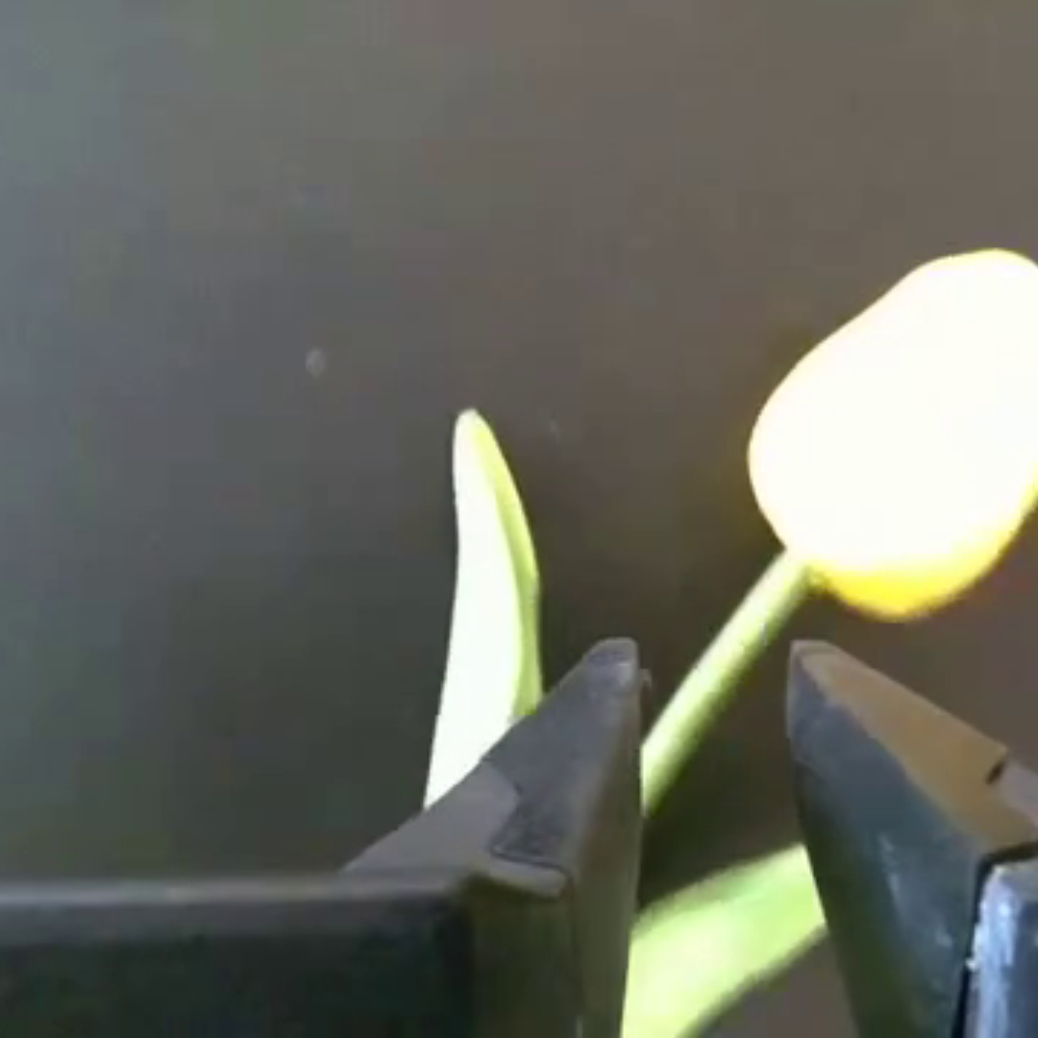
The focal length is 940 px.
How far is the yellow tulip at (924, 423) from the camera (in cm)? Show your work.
Real size ~ 3.8 cm
Endpoints: (845, 327), (1014, 531)
Size in pixels = sqrt((1014 - 845)**2 + (531 - 327)**2) = 265 px
Depth = focal length * real size / size in pixels = 940 * 3.8 / 265 = 13.5 cm
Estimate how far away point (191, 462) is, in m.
0.121
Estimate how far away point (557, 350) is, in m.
0.132
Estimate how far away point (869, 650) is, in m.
0.146
